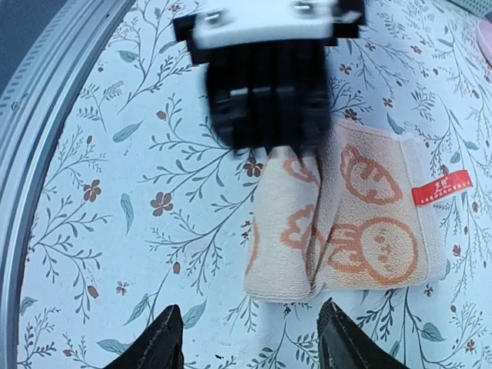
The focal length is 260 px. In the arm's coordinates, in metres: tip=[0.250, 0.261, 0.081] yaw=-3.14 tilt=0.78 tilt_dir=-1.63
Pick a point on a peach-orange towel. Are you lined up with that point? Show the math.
Peach-orange towel: at (339, 223)
Where the gripper would land if it went straight down: (243, 298)
Error right in the picture ≈ 0.065 m
Error up in the picture ≈ 0.047 m
Picture right, in the arm's axes = (cos(yaw), sin(yaw)) = (cos(-3.14), sin(-3.14)) = (-1.000, -0.002)
Picture up, in the arm's axes = (-sin(yaw), cos(yaw)) = (0.002, -1.000)
Move = error right · picture right + error up · picture up = 0.065 · (-1.000, -0.002) + 0.047 · (0.002, -1.000) = (-0.065, -0.047) m
New position = tip + move = (0.250, 0.261) + (-0.065, -0.047) = (0.185, 0.214) m
Length of the move = √((-0.065)² + (-0.047)²) = 0.080 m
Lined up (within 0.02 m)? 0.080 ≥ 0.02, so no
